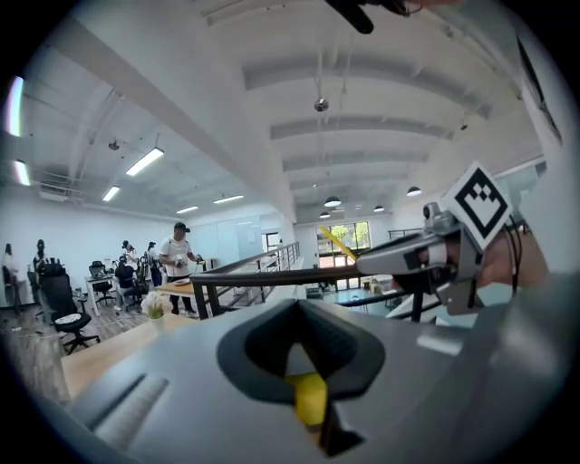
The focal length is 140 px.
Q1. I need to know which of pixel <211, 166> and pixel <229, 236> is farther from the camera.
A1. pixel <229, 236>

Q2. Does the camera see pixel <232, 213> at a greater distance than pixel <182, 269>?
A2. yes

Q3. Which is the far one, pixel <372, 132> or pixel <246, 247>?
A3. pixel <246, 247>

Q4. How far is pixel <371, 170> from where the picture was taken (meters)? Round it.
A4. 4.8

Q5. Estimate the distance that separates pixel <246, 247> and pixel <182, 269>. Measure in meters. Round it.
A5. 3.5

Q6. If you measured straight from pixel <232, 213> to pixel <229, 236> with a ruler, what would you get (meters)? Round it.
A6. 0.9

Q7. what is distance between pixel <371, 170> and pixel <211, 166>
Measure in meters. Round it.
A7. 5.7

